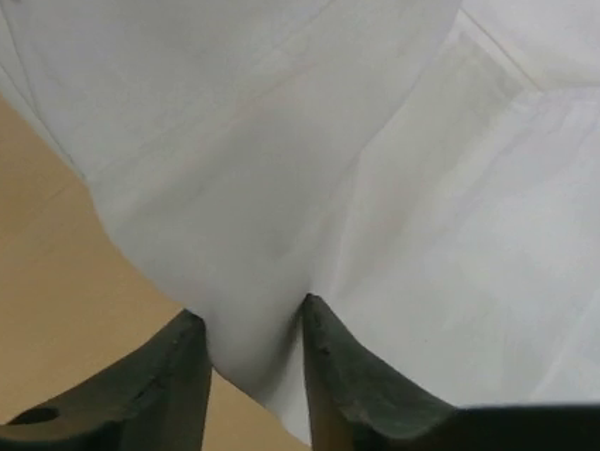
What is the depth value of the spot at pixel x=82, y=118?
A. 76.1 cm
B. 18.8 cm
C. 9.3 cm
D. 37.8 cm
B. 18.8 cm
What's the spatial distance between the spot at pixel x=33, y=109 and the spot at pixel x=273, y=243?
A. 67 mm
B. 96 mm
B. 96 mm
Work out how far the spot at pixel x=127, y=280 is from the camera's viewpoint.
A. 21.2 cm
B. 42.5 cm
A. 21.2 cm
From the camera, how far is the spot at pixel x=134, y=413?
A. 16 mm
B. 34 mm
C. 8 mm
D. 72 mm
D. 72 mm
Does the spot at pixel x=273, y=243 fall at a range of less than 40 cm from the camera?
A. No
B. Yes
B. Yes
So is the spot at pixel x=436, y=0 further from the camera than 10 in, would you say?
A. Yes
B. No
B. No
